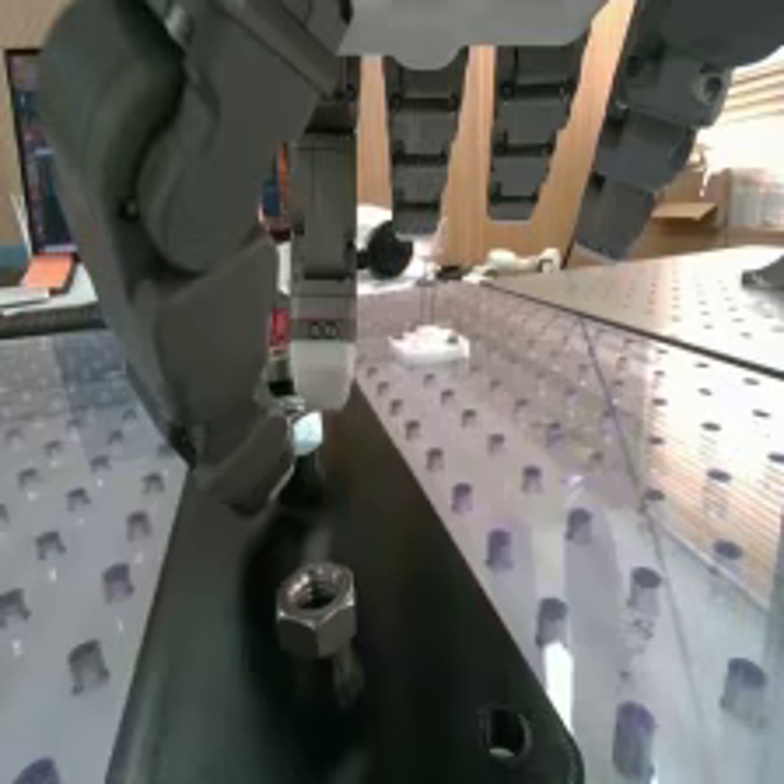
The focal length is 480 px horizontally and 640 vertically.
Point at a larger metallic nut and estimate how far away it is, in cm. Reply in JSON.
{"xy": [320, 617], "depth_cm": 7.5}
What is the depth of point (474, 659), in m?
0.09
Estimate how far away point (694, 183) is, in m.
2.84
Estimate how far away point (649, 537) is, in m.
0.12
